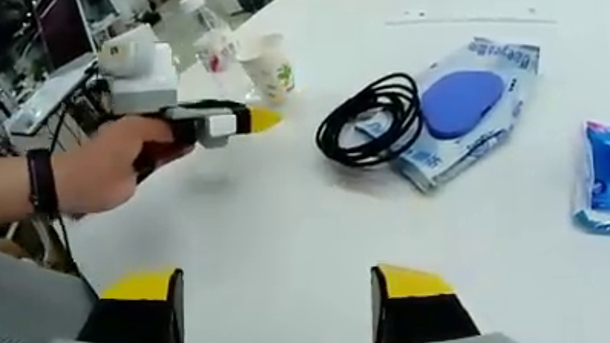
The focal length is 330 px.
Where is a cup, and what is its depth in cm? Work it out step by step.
Pixel: (261, 55)
Opposite edges: (248, 75), (289, 62)
Apparent size = √((289 − 248)² + (75 − 62)²) = 43 px
Real size ≈ 5.3 cm
Distance = focal length × real size / apparent size = 330 × 5.3 / 43 = 40.7 cm
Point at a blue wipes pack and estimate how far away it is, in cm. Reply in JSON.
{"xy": [475, 92], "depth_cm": 27.9}
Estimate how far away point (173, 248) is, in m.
0.303
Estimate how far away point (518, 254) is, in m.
0.161
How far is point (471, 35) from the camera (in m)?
0.376
